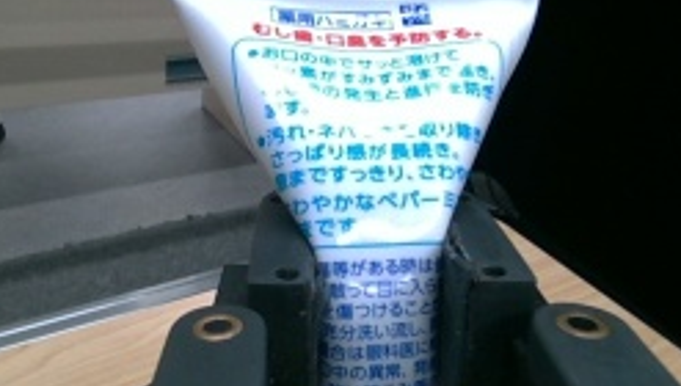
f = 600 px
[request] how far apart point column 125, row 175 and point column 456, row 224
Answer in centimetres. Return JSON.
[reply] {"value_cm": 163.4}
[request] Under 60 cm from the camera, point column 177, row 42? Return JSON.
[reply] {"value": false}
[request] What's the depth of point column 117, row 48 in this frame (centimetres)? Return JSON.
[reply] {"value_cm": 122.8}
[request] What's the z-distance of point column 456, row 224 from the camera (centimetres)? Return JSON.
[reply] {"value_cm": 9.2}
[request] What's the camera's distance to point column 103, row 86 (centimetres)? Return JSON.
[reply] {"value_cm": 125.7}
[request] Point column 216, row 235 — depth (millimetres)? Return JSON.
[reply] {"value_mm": 1460}
